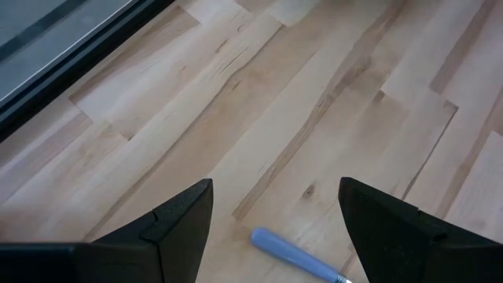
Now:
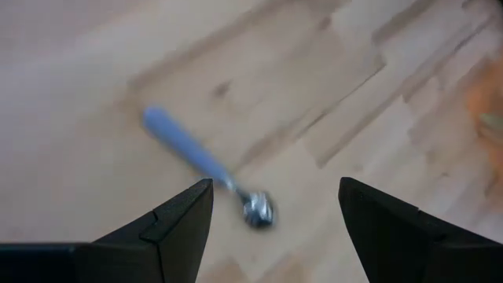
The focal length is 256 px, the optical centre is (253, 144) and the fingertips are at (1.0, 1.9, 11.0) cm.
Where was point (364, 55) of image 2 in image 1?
[430, 108]
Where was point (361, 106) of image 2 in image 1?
[449, 158]
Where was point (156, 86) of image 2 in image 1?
[254, 208]
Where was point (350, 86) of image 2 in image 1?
[428, 143]
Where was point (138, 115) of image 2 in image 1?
[247, 239]
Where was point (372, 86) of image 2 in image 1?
[453, 134]
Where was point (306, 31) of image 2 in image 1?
[364, 110]
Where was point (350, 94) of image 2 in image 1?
[432, 150]
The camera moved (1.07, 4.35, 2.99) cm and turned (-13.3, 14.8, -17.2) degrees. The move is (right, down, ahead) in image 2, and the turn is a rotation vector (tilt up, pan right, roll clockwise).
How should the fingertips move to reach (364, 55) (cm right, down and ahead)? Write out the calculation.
Match in image 1: (430, 108)
Lens distortion: small
Without the rotation = (430, 108) rotated by (13.3, -14.8, 17.2) degrees = (361, 95)
Shift in y = 95 - 55 = 40 px
Pixels from centre = 95 - 144 = -49 px
Depth = (focal length × move down - pixels from centre × move ahead) / shift = (256 × 4.35 - (-49) × 2.99) / 40 = (1113.6 - (-146.51)) / 40 = 1260.11 / 40 = 31.5 cm
Right of the camera = (x - centre x) × depth / focal length = (364 - 253) × 31.5 / 256 = 13.7 cm
Down from the camera = (y - centre y) × depth / focal length = (55 - 144) × 31.5 / 256 = -11.0 cm
Offset = (right, down, depth) - fingertips = (13.7, -11.0, 31.5) - (1.0, 1.9, 11.0) = (12.7, -12.9, 20.5) cm
Is that point where the fingertips would close? no
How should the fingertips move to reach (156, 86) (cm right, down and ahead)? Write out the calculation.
Match in image 1: (254, 208)
Lens distortion: small
Without the rotation = (254, 208) rotated by (13.3, -14.8, 17.2) degrees = (178, 137)
Shift in y = 137 - 86 = 51 px
Pixels from centre = 137 - 144 = -7 px
Depth = (focal length × move down - pixels from centre × move ahead) / shift = (256 × 4.35 - (-7) × 2.99) / 51 = (1113.6 - (-20.93)) / 51 = 1134.53 / 51 = 22.2 cm
Right of the camera = (x - centre x) × depth / focal length = (156 - 253) × 22.2 / 256 = -8.4 cm
Down from the camera = (y - centre y) × depth / focal length = (86 - 144) × 22.2 / 256 = -5.0 cm
Offset = (right, down, depth) - fingertips = (-8.4, -5.0, 22.2) - (1.0, 1.9, 11.0) = (-9.4, -6.9, 11.2) cm
Is that point where the fingertips would close? no
